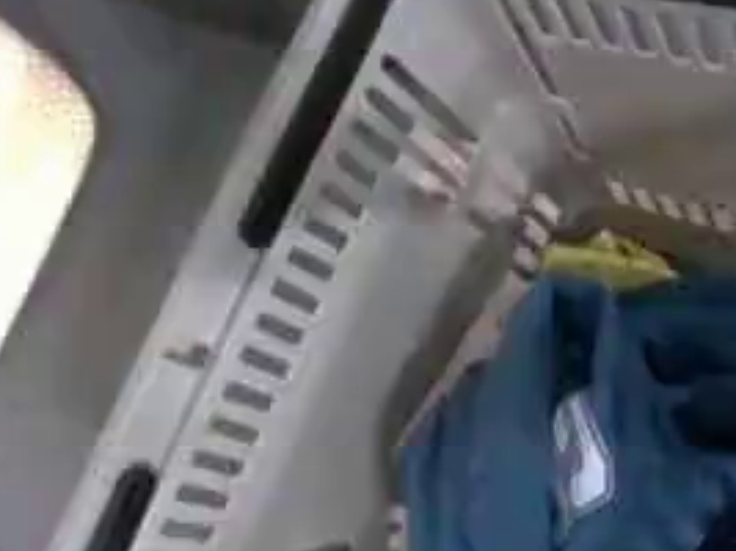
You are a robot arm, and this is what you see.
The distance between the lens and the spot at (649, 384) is 12.2 inches.
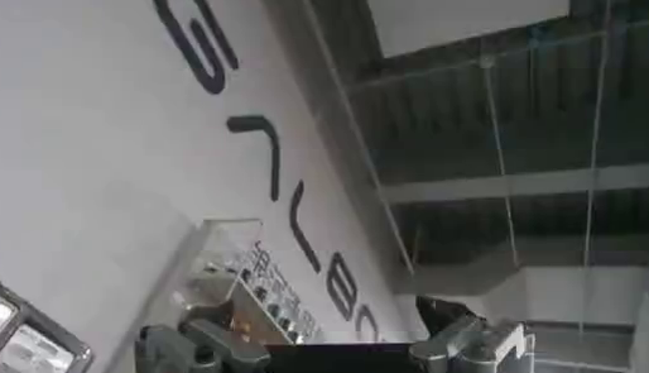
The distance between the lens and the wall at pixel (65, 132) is 61.7 inches.
